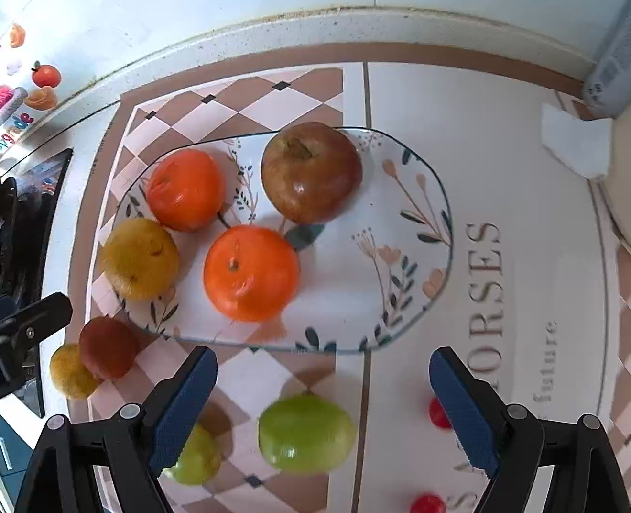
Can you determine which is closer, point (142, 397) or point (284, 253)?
point (284, 253)

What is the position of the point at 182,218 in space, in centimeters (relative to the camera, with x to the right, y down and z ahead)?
(-9.5, -2.8, 19.5)

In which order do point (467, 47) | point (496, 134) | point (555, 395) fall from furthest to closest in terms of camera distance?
point (467, 47) → point (496, 134) → point (555, 395)

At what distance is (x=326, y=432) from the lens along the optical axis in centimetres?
14.9

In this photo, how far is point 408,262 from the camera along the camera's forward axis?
19.4 centimetres

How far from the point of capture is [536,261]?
0.188m

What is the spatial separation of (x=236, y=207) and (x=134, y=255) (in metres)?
0.090

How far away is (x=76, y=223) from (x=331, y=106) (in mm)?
326

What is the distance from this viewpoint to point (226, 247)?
17.1 cm

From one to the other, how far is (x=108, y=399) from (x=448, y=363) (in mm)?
314

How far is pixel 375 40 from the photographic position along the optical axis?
254 mm

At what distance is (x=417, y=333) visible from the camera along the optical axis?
194 mm

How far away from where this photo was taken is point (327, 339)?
0.182 metres

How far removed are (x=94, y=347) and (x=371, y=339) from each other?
0.715 feet

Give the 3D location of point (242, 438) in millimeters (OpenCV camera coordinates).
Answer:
(-59, 143, 197)

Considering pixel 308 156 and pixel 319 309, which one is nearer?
pixel 308 156

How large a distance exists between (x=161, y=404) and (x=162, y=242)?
0.144 m

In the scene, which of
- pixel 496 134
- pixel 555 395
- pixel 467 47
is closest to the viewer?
pixel 555 395

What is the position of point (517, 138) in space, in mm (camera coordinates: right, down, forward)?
(186, -112, 211)

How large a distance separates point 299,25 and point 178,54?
14.8 centimetres

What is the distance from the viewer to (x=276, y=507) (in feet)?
0.586

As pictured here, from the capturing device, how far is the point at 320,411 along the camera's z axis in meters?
0.157

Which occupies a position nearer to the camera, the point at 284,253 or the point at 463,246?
the point at 284,253
